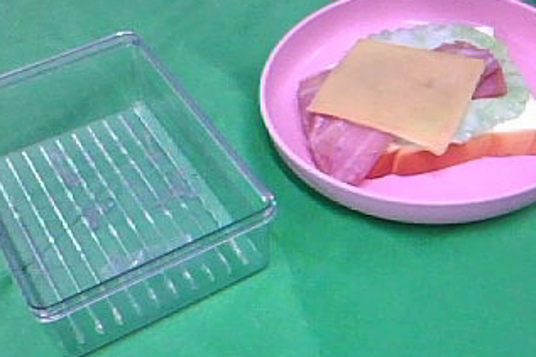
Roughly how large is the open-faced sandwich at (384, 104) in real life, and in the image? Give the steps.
True size ~ 13.8 cm
Endpoints: (302, 118), (524, 83)
Size in pixels = sqrt((524 - 302)**2 + (118 - 83)**2) = 225 px
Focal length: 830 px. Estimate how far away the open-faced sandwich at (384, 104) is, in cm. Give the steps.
Distance = focal length * true size / size in pixels = 830 * 13.8 / 225 = 50.9 cm
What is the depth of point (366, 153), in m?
0.489
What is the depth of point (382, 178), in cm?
49.9
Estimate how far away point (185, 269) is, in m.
0.427
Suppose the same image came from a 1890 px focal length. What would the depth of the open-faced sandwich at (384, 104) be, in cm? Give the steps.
Distance = focal length * true size / size in pixels = 1890 * 13.8 / 225 = 115.9 cm
